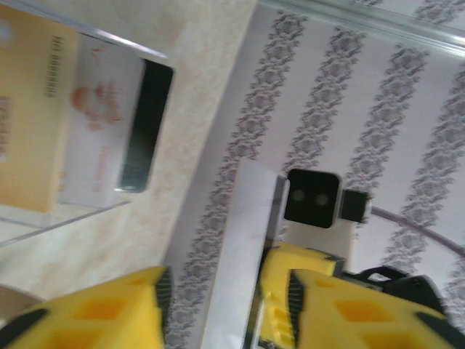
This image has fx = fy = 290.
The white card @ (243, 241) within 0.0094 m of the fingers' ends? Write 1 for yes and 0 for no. 0
